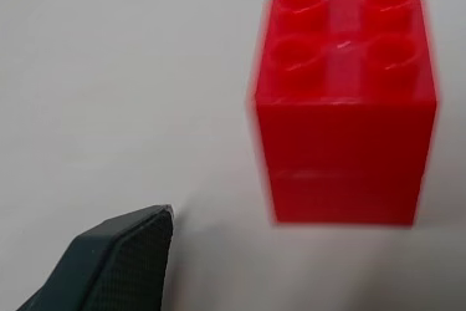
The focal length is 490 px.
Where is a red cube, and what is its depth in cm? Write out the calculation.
Location: (343, 102)
Endpoints: (252, 100), (436, 104)
Span in the image = √((436 − 252)² + (104 − 100)²) = 184 px
Physical span ≈ 2.9 cm
Depth = focal length × physical span ÷ span in the image = 490 × 2.9 ÷ 184 = 7.7 cm
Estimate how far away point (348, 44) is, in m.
0.09
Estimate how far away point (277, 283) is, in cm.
9.7
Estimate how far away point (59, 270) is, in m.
0.07
